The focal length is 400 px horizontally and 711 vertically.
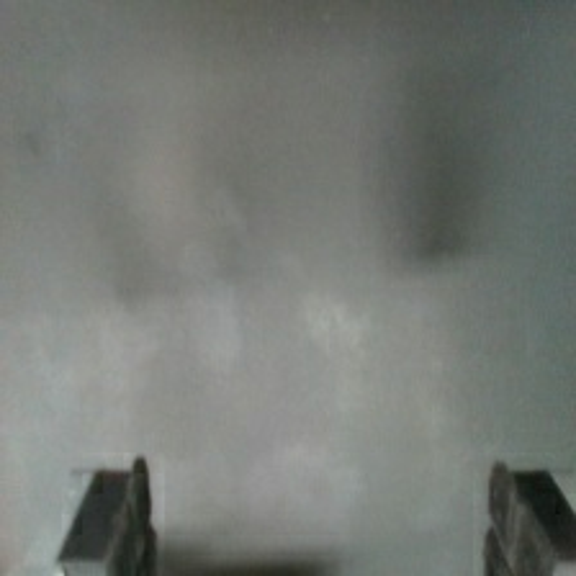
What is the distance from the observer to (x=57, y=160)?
8.9 cm

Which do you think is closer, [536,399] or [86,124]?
[86,124]

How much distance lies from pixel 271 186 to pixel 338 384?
36 mm

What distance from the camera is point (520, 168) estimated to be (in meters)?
0.097

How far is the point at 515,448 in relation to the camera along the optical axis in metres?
0.119

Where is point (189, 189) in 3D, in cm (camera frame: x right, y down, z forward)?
(-2.3, -1.2, 9.3)

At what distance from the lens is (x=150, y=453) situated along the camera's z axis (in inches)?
4.38

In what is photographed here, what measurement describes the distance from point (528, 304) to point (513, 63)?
0.122 ft

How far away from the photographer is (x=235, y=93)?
88 millimetres

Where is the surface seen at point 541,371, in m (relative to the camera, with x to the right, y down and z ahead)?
(0.069, 0.014, 0.113)

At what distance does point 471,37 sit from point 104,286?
9.0 centimetres

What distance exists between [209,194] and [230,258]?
0.010 metres

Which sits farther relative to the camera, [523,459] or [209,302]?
[523,459]

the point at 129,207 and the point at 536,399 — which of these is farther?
the point at 536,399

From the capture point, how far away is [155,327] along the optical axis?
10.1 cm

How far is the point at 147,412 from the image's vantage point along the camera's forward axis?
0.108m

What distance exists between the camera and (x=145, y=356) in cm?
10.3

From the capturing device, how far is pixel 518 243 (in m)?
0.102

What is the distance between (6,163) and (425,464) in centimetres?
11.4

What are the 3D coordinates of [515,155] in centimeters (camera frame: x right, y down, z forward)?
(5.3, -1.7, 9.6)

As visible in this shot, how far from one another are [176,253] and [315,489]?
5.6 cm
